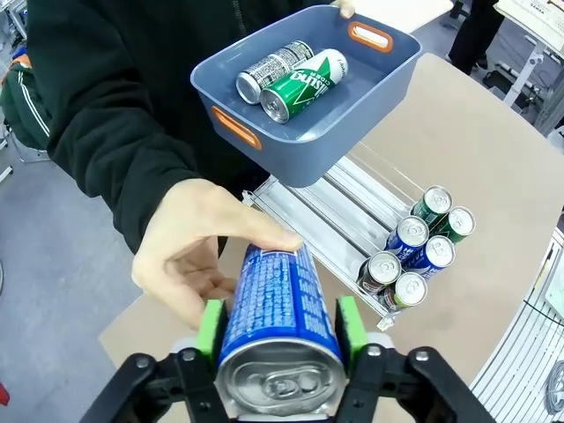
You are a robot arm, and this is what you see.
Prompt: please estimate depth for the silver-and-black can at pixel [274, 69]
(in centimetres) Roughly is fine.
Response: 39

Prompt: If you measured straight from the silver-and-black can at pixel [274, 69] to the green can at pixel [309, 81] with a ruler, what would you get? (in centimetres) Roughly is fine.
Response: 5

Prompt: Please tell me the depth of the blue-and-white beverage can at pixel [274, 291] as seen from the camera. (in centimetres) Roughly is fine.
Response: 13

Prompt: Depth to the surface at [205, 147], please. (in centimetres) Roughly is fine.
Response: 60

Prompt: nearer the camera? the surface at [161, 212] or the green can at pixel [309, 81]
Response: surface at [161, 212]

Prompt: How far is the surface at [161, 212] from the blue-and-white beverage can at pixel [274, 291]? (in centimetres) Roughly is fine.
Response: 14

